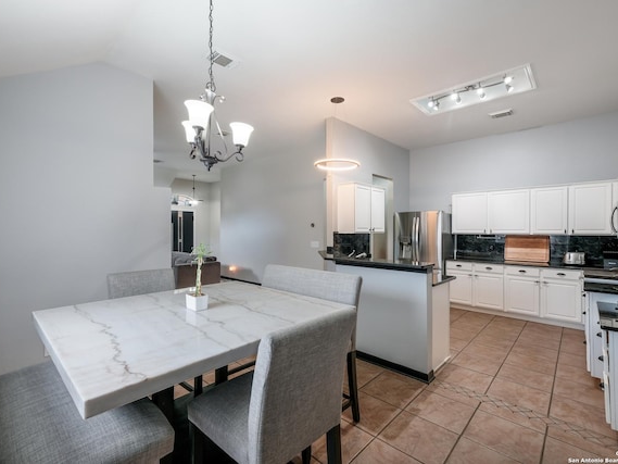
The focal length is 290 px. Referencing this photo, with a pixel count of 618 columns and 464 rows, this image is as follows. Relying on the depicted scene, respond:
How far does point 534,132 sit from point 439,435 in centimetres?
482

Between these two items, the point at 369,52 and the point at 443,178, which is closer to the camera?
the point at 369,52

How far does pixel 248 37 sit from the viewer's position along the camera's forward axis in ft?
8.03

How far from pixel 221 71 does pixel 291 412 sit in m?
3.09

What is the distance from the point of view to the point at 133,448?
106 centimetres

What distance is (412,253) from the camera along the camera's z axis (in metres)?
5.12

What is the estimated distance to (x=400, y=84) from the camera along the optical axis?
10.5 feet

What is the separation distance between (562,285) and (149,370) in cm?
493

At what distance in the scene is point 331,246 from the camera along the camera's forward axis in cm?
424

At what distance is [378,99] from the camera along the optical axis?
3.59 meters

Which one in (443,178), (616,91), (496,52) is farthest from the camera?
(443,178)

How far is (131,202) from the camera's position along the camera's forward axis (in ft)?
9.67

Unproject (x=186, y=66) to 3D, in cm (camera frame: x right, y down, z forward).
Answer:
(-122, -164, 294)

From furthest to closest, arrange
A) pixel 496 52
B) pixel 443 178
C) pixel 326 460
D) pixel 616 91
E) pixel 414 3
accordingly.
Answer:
pixel 443 178 > pixel 616 91 > pixel 496 52 > pixel 414 3 > pixel 326 460

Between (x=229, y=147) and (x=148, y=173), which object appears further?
(x=229, y=147)

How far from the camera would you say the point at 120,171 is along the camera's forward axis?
113 inches

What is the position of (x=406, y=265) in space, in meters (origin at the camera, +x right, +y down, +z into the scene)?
(0.86, 0.30, 2.56)

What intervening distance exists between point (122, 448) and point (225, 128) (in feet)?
15.1

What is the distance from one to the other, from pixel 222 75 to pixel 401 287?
9.19 feet

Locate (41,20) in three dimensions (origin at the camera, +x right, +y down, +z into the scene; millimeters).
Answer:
(-1780, -1412, 1987)

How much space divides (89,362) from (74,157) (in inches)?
91.9

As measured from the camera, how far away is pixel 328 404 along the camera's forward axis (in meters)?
1.29

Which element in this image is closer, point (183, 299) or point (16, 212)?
point (183, 299)
